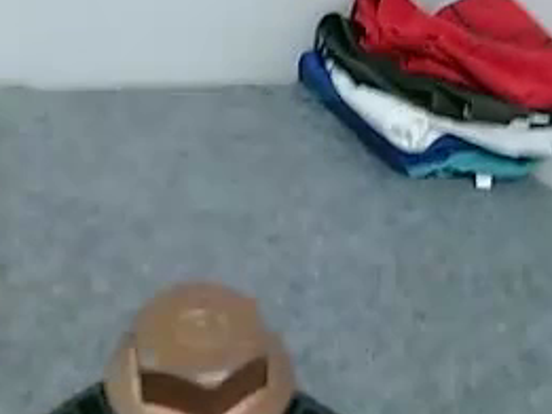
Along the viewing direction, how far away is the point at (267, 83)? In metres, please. 0.752 metres.
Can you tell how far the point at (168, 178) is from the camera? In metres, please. 0.574 metres.
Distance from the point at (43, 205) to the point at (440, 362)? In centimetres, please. 23.0 centimetres.
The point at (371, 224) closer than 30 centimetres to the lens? No.
